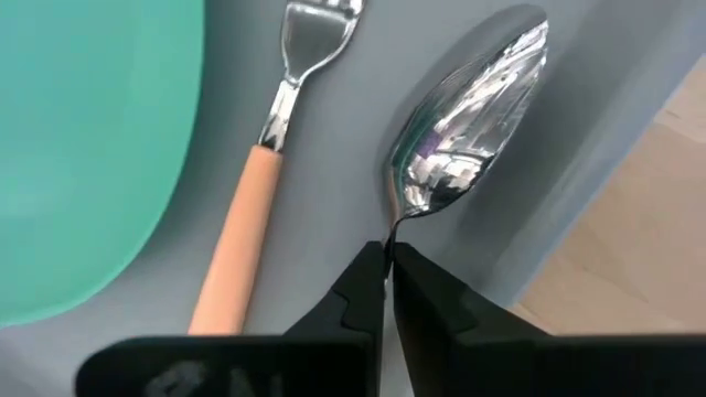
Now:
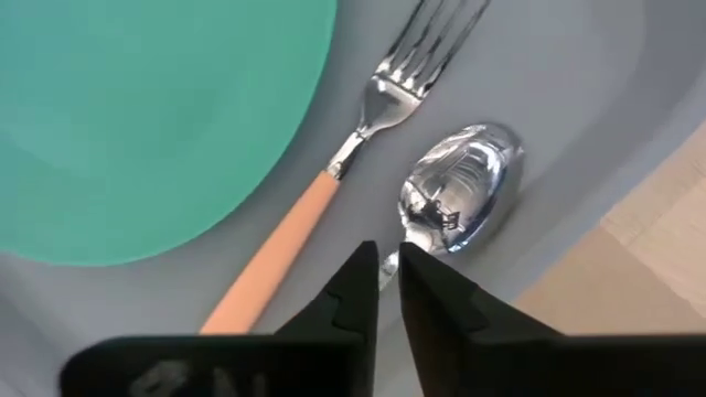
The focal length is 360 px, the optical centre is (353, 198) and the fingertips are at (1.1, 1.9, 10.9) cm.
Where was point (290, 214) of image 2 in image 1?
[234, 208]
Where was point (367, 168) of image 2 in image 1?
[313, 126]
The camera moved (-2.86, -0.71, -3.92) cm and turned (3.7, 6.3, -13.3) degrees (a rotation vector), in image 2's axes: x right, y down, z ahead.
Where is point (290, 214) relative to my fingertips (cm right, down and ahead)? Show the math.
Match in image 1: (234, 208)
Lens distortion: small
Without the rotation = (234, 208) rotated by (-3.7, -6.3, 13.3) degrees = (187, 198)
Disparity in x = 187 - 290 = -103 px
Pixels from centre = 187 - 353 = -166 px
Depth = (focal length * move right - pixels from centre * move ahead) / disparity = (360 * (-2.86) - (-166) * (-3.92)) / (-103) = (-1029.6 - 650.72) / (-103) = -1680.32 / (-103) = 16.3 cm
Right of the camera = (x - centre x) * depth / focal length = (290 - 353) * 16.3 / 360 = -2.9 cm
Down from the camera = (y - centre y) * depth / focal length = (214 - 198) * 16.3 / 360 = 0.7 cm
From the fingertips = (right, down, depth) - fingertips = (-2.9, 0.7, 16.3) - (1.1, 1.9, 10.9) = (-4.0, -1.2, 5.4) cm
Between the fingers? no
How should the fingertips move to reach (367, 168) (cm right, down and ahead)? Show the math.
Match in image 1: (313, 126)
Lens distortion: small
Without the rotation = (313, 126) rotated by (-3.7, -6.3, 13.3) degrees = (289, 137)
Disparity in x = 289 - 367 = -78 px
Pixels from centre = 289 - 353 = -64 px
Depth = (focal length * move right - pixels from centre * move ahead) / disparity = (360 * (-2.86) - (-64) * (-3.92)) / (-78) = (-1029.6 - 250.88) / (-78) = -1280.48 / (-78) = 16.4 cm
Right of the camera = (x - centre x) * depth / focal length = (367 - 353) * 16.4 / 360 = 0.6 cm
Down from the camera = (y - centre y) * depth / focal length = (168 - 198) * 16.4 / 360 = -1.4 cm
From the fingertips = (right, down, depth) - fingertips = (0.6, -1.4, 16.4) - (1.1, 1.9, 10.9) = (-0.5, -3.3, 5.5) cm
Between the fingers? no
